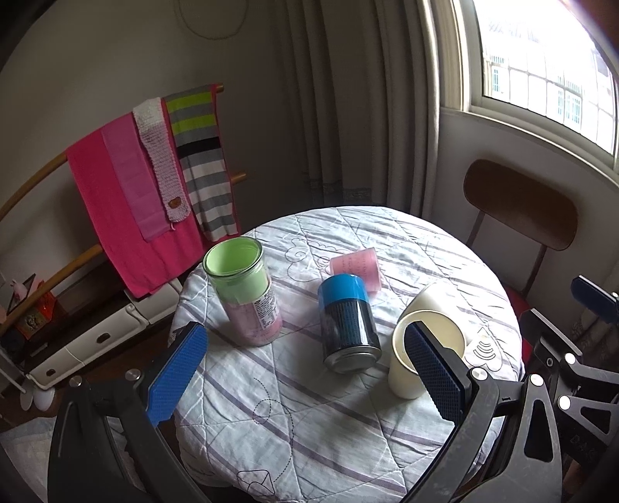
| the spot at (x=454, y=298) camera range | 298 mm |
| depth order the spot at (x=141, y=130) vs the spot at (x=204, y=410) - farther | the spot at (x=141, y=130) |
| the spot at (x=276, y=96) depth value | 1193 mm |
| depth at the spot at (x=316, y=339) | 290 mm |
| farthest of the spot at (x=185, y=374) and the spot at (x=233, y=258) | the spot at (x=233, y=258) |
| the spot at (x=233, y=258)–the spot at (x=276, y=96) distance | 1342 mm |
| line length the spot at (x=185, y=374) to the spot at (x=204, y=410) | 201 mm |
